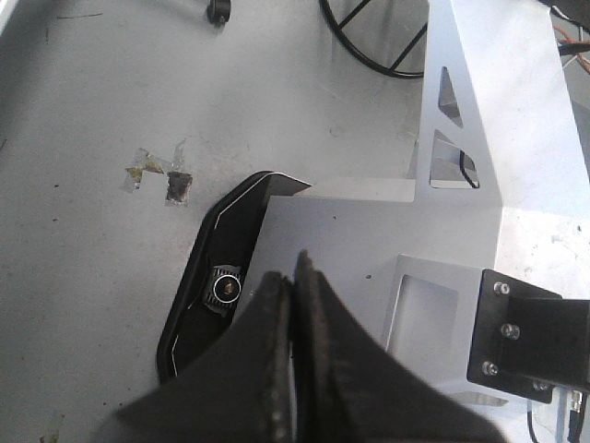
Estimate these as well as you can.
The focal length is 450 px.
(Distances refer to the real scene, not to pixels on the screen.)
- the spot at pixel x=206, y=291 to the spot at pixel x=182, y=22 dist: 26.1 in
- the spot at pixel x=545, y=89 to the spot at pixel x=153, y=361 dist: 32.1 in
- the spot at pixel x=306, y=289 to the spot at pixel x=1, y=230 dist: 36.8 in
